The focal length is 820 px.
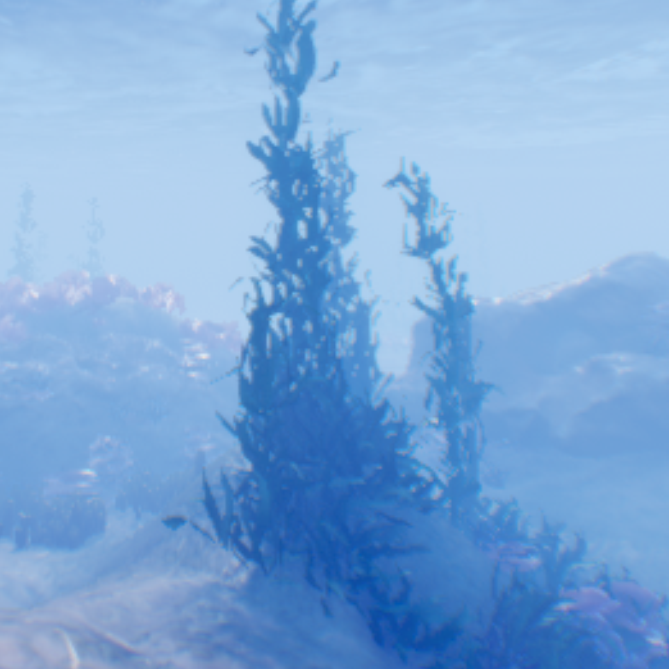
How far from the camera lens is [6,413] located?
60.2 feet

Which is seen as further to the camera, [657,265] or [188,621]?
[657,265]

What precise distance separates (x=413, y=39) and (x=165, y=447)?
18323 mm

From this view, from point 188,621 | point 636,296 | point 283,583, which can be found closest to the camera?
point 188,621

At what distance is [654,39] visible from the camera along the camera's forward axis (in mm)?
33046

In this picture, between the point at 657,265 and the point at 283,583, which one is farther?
the point at 657,265

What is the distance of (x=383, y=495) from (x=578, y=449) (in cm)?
890

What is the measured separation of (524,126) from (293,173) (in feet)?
156

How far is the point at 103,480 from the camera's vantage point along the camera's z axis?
1864 centimetres

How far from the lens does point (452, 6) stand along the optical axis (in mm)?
26161

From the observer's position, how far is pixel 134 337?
885 inches

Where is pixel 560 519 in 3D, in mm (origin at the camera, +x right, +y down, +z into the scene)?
(3727, 3057, 16793)

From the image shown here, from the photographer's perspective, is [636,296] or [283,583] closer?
[283,583]

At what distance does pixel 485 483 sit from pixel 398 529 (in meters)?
8.29

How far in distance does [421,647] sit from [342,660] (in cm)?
151

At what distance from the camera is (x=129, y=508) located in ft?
55.3

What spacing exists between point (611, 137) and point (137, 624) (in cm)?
6218

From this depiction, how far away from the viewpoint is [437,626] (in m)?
9.14

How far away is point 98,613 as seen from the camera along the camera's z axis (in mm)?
7172

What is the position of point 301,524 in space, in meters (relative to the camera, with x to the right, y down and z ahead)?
(-0.48, 2.00, 9.73)

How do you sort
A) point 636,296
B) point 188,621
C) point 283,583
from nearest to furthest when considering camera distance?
point 188,621 < point 283,583 < point 636,296

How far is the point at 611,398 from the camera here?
18.4 meters

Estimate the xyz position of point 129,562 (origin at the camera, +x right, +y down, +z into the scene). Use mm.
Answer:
(-2687, 2840, 10836)
